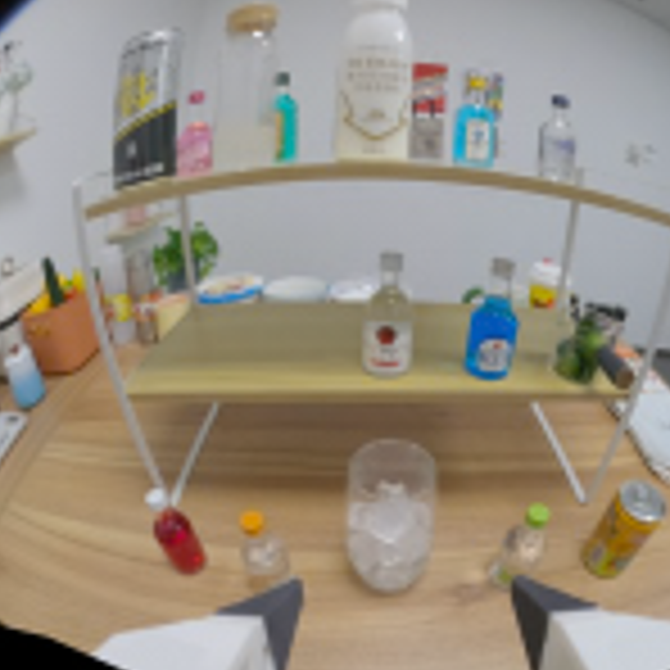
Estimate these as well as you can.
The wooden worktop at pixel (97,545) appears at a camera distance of 0.336 metres.
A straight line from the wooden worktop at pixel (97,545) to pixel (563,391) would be 0.504 metres long.
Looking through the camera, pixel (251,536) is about 0.263 metres away.
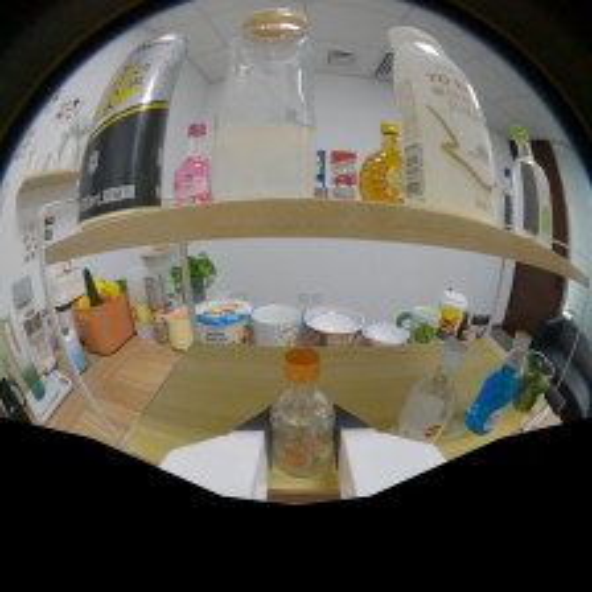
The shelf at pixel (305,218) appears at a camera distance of 0.059 metres.
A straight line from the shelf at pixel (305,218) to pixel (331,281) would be 1.912 metres long.
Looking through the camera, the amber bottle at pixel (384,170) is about 0.167 metres away.
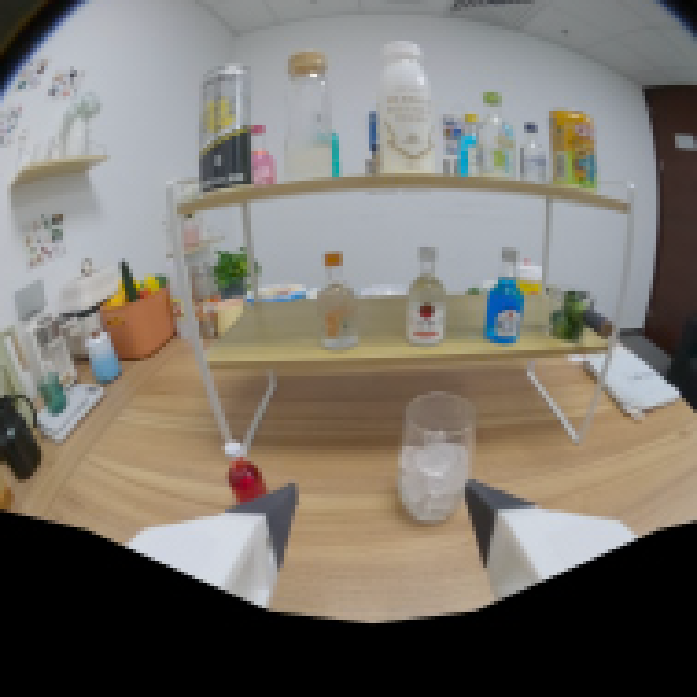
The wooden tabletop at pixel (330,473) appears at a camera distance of 0.381 metres.
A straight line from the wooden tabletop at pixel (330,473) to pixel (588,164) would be 0.460 metres long.
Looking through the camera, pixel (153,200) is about 1.120 metres away.
